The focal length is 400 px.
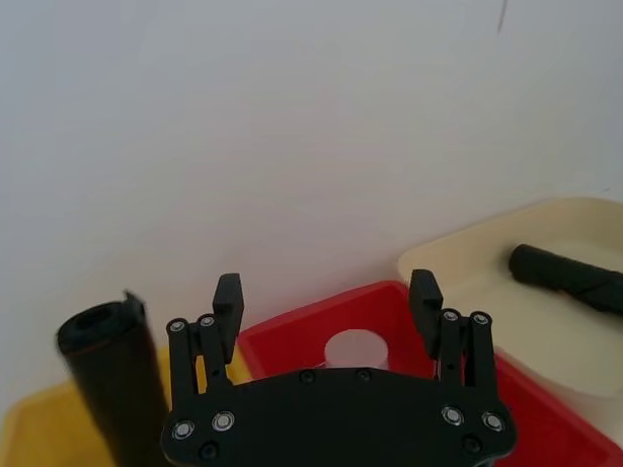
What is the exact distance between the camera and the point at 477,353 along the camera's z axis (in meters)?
0.135

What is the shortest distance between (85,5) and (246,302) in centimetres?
27.0

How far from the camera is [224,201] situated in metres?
0.348

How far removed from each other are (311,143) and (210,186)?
10.0cm

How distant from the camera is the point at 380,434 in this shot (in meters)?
0.101

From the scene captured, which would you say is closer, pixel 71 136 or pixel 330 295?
pixel 71 136

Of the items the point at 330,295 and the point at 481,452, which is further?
the point at 330,295

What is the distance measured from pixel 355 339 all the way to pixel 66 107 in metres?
0.272

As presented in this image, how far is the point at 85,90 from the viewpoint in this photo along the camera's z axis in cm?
27.3

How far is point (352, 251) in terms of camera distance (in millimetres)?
438

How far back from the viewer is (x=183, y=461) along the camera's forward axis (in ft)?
0.317

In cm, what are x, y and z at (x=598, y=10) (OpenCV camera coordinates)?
(33.1, -25.7, 45.3)

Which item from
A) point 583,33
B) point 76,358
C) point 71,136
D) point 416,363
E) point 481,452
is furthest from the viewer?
point 583,33

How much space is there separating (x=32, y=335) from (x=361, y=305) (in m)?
0.292

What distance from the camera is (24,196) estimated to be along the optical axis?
27.7 cm

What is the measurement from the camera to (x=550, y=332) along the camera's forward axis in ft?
1.430

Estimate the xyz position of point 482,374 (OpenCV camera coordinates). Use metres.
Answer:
(0.056, 0.046, 0.129)

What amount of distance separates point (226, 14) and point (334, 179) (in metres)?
0.171

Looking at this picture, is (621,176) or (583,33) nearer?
(583,33)

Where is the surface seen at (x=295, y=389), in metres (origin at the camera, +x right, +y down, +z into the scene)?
(-0.005, 0.044, 0.113)

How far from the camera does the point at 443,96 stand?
0.411 m

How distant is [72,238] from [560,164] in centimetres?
58.2

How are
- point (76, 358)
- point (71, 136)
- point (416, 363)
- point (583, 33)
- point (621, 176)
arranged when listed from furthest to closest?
point (621, 176), point (583, 33), point (416, 363), point (71, 136), point (76, 358)
